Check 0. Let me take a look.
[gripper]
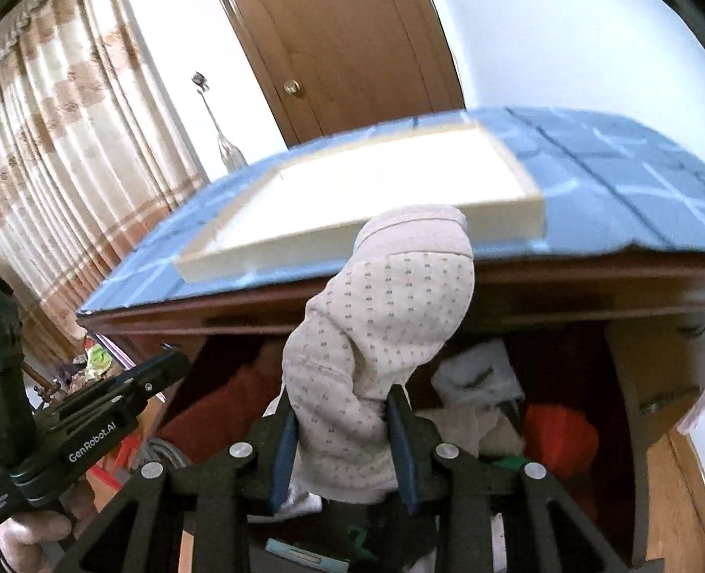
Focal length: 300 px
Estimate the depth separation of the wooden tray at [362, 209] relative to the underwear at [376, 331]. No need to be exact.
18 cm
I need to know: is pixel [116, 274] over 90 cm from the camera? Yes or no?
no
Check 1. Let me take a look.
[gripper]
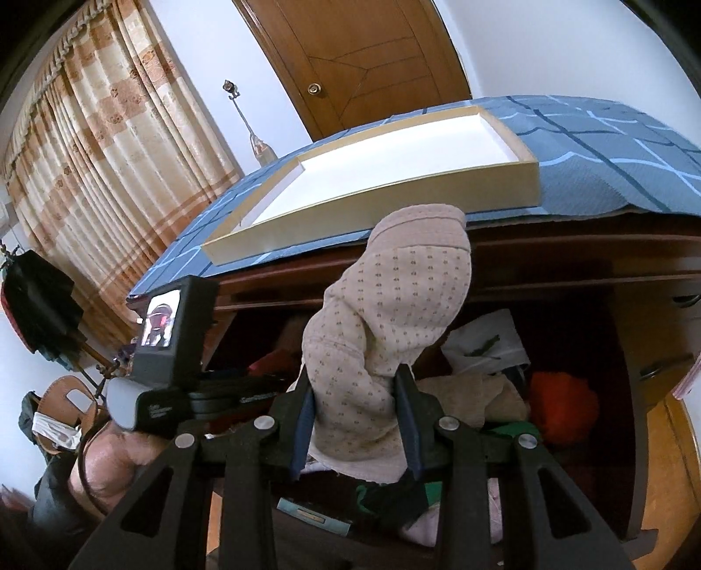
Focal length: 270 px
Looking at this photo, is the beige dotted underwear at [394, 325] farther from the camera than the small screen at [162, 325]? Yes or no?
no
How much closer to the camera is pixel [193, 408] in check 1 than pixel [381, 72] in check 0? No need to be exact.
97 cm
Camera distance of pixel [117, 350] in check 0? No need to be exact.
49 cm
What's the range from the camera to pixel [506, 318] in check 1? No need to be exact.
24 cm
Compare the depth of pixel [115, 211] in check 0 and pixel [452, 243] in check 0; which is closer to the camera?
pixel [452, 243] in check 0
